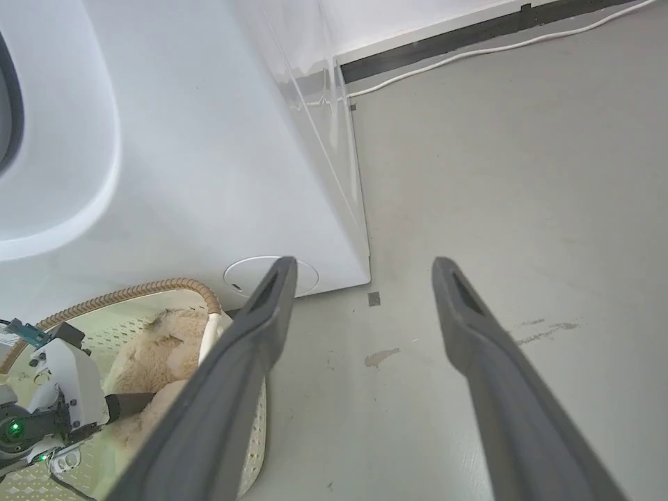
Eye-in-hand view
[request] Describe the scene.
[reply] A white front-loading machine stands on a grey floor, with a basket holding something fluffy and beige beside it. Two grey gripper fingers reach into view from the bottom, and part of another robotic device is at the lower left. A white cable runs along the base of the wall at the top.
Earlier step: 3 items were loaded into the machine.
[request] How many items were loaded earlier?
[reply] 3 items
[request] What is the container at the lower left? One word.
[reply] Basket
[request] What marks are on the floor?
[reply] Scuffs and brownish stains
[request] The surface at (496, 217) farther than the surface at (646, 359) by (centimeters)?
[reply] approximately 14.4 cm
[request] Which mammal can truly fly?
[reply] The bat
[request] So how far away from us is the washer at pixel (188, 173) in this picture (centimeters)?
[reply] approximately 27.6 cm
